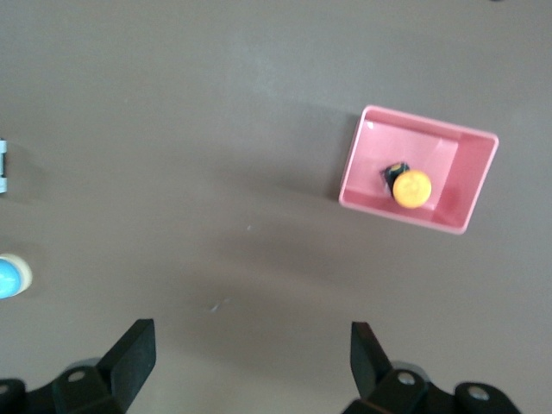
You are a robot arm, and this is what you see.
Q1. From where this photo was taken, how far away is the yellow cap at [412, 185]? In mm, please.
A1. I'd say 348 millimetres.

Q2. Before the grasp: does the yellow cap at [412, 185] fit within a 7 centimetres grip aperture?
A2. yes

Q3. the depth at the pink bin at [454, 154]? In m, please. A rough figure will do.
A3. The depth is 0.41 metres.

